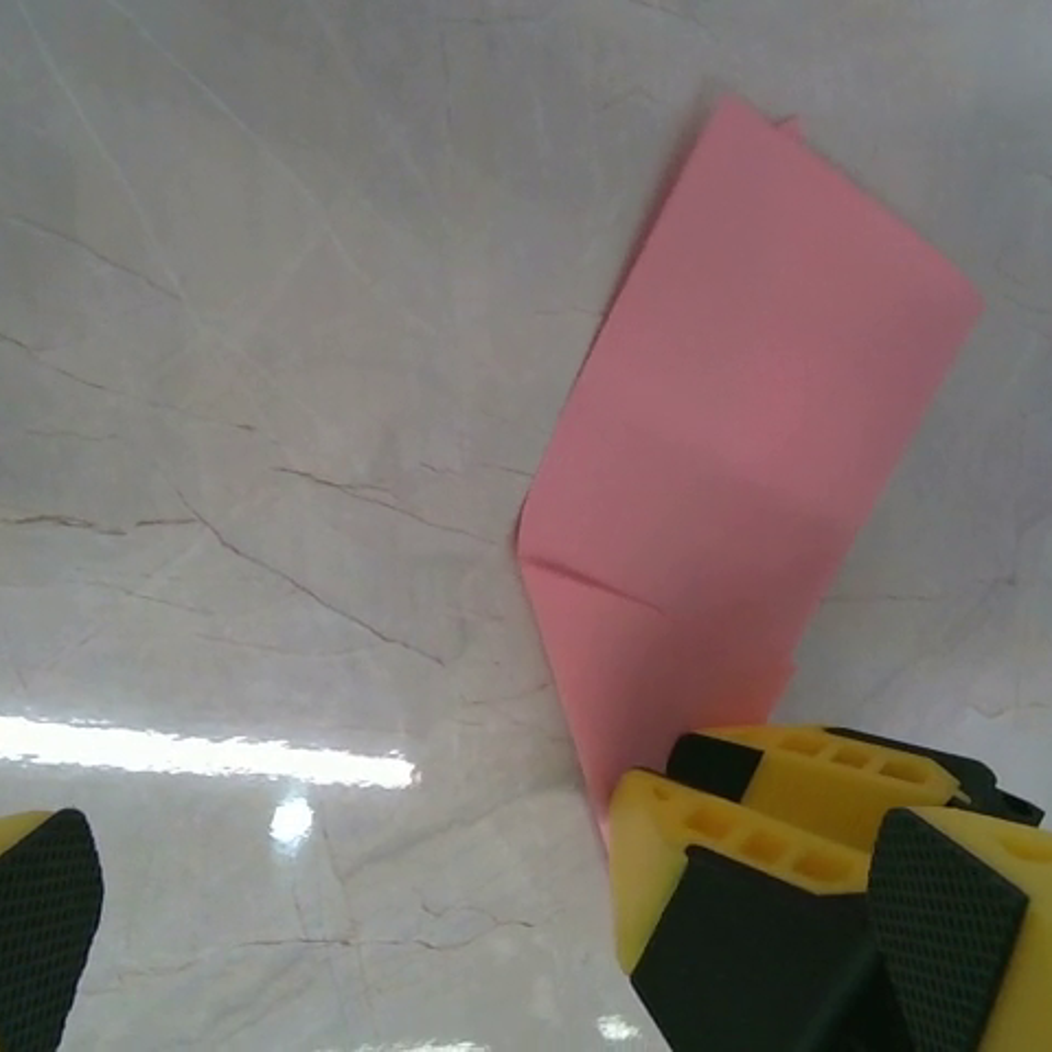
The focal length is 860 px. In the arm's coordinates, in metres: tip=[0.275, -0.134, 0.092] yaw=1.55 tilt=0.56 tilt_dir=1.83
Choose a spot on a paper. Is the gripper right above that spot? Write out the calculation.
Paper: pixel (750, 461)
Where the gripper would land: (260, 615)
Gap right in the image ≈ 0.119 m
Gap up in the image ≈ 0.013 m
Image right, in the arm's axes = (cos(yaw), sin(yaw)) = (cos(1.55), sin(1.55)) = (0.021, 1.000)
Image up, in the arm's axes = (-sin(yaw), cos(yaw)) = (-1.000, 0.021)
Move = gap right · image right + gap up · image up = 0.119 · (0.021, 1.000) + 0.013 · (-1.000, 0.021) = (-0.011, 0.119) m
Goal = tip + move = (0.275, -0.134) + (-0.011, 0.119) = (0.264, -0.015) m
Distance to move = √((-0.011)² + 0.119²) = 0.120 m
Lined up (within 0.02 m)? 0.120 ≥ 0.02, so no
